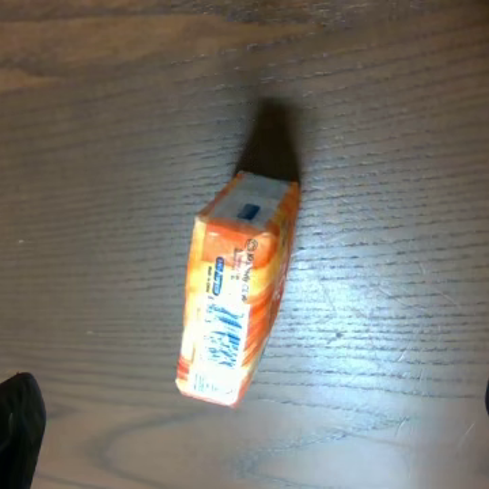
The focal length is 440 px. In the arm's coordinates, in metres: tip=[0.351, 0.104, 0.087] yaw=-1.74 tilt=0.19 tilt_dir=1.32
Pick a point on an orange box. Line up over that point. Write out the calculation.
Orange box: pixel (245, 224)
Going straight down, the gripper lands at: (296, 248)
Error right in the image ≈ -0.013 m
Error up in the image ≈ 0.021 m
Image right, in the arm's axes = (cos(yaw), sin(yaw)) = (cos(-1.74), sin(-1.74)) = (-0.168, -0.986)
Image up, in the arm's axes = (-sin(yaw), cos(yaw)) = (0.986, -0.168)
Move = error right × image right + error up × image up = -0.013 × (-0.168, -0.986) + 0.021 × (0.986, -0.168) = (0.023, 0.009) m
New position = tip + move = (0.351, 0.104) + (0.023, 0.009) = (0.374, 0.113) m
Length of the move = √(0.023² + 0.009²) = 0.025 m
Lined up already (within 0.02 m)? 0.025 ≥ 0.02, so no
